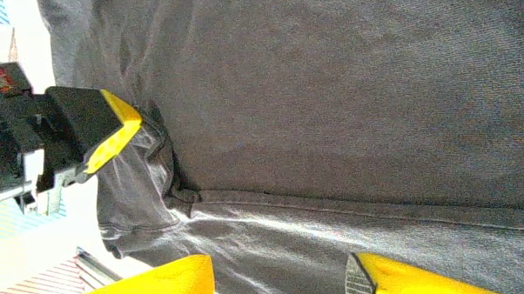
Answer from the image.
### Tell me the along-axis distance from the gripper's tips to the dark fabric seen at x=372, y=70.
approximately 4.3 inches

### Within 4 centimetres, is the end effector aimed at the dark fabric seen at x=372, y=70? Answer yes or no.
no

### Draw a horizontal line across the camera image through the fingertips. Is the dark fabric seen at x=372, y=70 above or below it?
above

